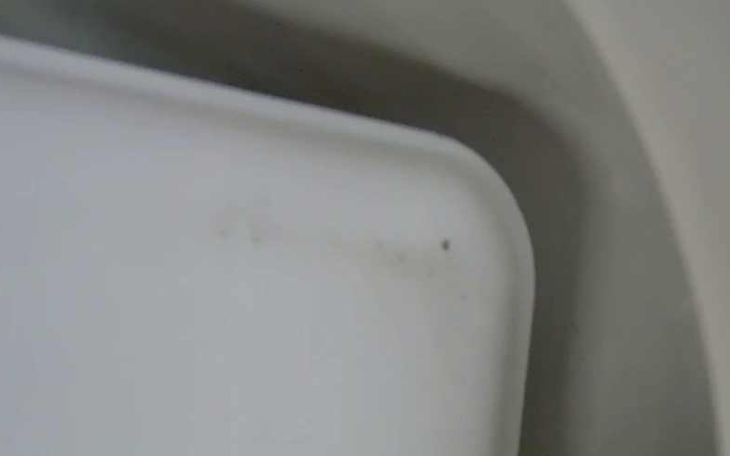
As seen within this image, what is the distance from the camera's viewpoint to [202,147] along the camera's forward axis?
102 millimetres

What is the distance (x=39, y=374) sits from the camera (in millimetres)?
102

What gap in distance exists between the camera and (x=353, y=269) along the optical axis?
96mm

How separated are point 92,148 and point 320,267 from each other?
3.4cm

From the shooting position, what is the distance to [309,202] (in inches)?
3.87

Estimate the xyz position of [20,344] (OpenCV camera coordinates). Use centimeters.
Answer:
(-4.6, 1.7, 10.3)

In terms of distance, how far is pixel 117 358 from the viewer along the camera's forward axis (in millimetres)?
101

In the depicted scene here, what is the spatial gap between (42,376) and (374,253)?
0.049m

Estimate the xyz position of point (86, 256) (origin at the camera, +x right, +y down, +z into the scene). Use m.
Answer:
(-0.037, 0.005, 0.103)

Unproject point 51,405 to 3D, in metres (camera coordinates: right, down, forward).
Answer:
(-0.043, 0.025, 0.102)

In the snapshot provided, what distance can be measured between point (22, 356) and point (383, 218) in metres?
0.053

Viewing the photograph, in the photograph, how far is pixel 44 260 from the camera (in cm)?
10.3

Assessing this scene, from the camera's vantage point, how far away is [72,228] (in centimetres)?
10.3

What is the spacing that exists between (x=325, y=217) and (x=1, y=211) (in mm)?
43

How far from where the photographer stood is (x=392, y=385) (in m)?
0.093

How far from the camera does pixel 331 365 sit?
0.312ft

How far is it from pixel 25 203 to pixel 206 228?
0.024m
